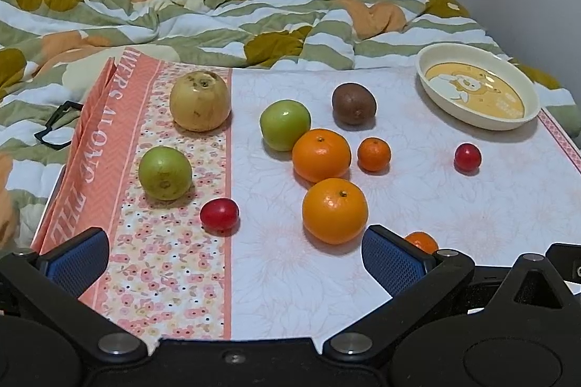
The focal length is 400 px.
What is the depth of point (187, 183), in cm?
37.2
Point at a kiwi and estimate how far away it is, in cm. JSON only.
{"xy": [354, 105], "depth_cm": 43.5}
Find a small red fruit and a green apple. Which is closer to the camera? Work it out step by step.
Small red fruit: pixel (219, 214), depth: about 34.5 cm
Green apple: pixel (286, 119), depth: about 40.4 cm
Compare the depths: 34.5 < 40.4
Closer: small red fruit
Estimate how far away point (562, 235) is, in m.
0.30
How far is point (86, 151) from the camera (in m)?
0.43
